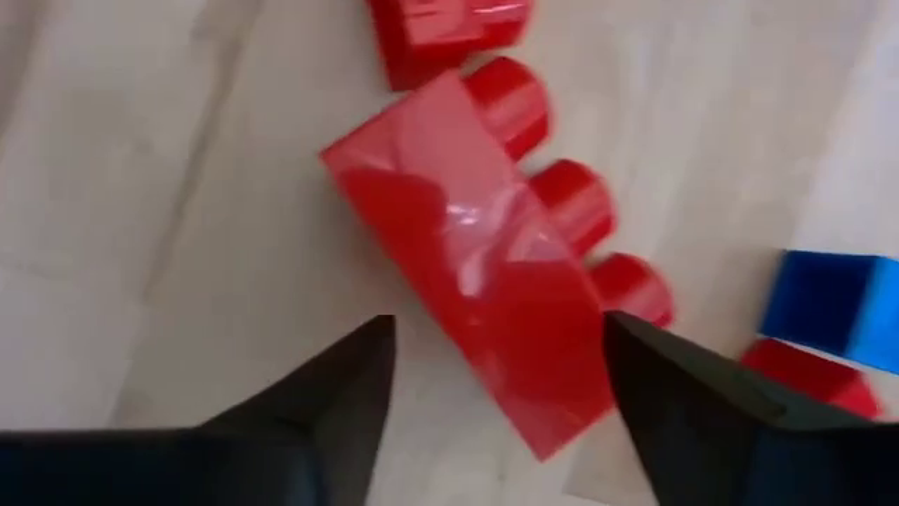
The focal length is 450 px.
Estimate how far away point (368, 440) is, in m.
0.084
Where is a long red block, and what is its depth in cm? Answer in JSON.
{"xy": [431, 30], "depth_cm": 10.7}
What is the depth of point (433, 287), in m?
0.107
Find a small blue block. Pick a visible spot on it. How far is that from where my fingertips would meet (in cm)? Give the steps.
Where the fingertips would meet: at (498, 332), depth ≈ 10.9 cm
Small blue block: at (832, 314), depth ≈ 13.7 cm
Ahead = object depth − fingertip depth = 13.7 − 10.9 = 2.8 cm
Right of the fingertips ≈ 10.4 cm
Down from the fingertips ≈ 0.0 cm
Total distance = √(ahead² + right² + down²) = √(2.8² + 10.4² + 0.0²) = 10.8 cm
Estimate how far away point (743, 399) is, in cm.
6.5
